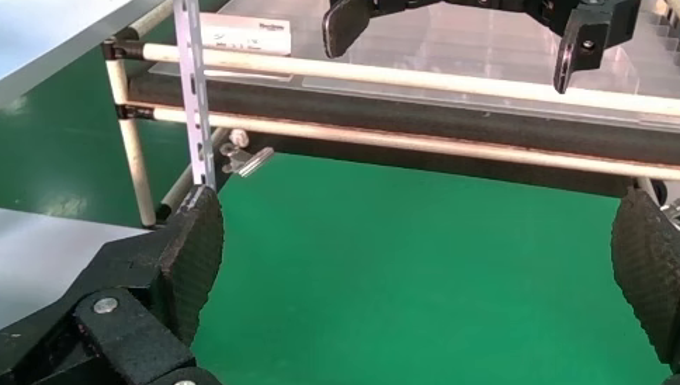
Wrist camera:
Of pixel [52, 274] and pixel [465, 309], the one nearer the lens is pixel [465, 309].
Of pixel [128, 120] and pixel [283, 316], the one nearer the lens is pixel [283, 316].
Of pixel [34, 13] and pixel [675, 68], the one nearer the lens is pixel [34, 13].
The estimated depth of pixel [571, 106] from the camera is 98.5 cm.
